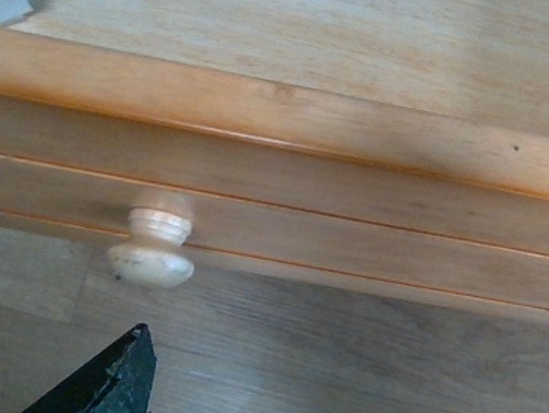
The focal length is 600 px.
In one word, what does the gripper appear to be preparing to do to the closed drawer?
Open
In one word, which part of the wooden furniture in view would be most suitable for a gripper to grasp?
Knob
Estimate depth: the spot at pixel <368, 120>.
Maybe 11.5 centimeters.
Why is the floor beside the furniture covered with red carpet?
The floor is not covered with red carpet; it has a brownish-grey, wood-look surface.
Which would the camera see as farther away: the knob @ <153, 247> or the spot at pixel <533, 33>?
That would be the spot at pixel <533, 33>.
